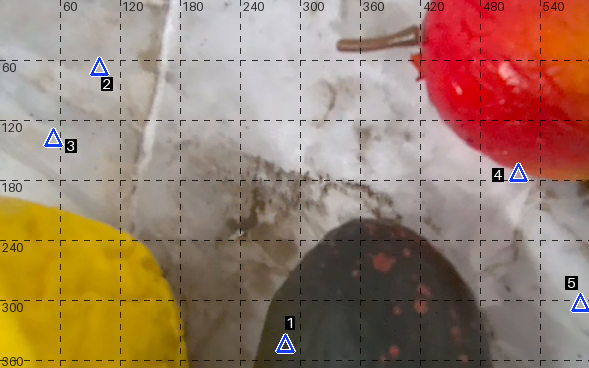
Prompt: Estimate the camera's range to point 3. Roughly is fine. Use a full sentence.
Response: The range from the camera to point 3 is 14 cm.

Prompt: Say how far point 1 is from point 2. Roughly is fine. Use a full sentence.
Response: The distance separating point 1 and point 2 is roughly 10 cm.

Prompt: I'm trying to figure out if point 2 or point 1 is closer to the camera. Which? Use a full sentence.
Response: Comparing how far point 2 and point 1 are from the camera, the nearer is point 1.

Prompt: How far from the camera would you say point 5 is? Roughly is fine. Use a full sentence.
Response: Point 5 sits 11 cm from the camera.

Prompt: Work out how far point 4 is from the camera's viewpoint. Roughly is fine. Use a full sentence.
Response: Relative to the camera, point 4 sits at a depth of 12 cm.

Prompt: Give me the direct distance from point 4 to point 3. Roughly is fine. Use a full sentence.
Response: Point 4 and point 3 sit about 12 cm from each other.

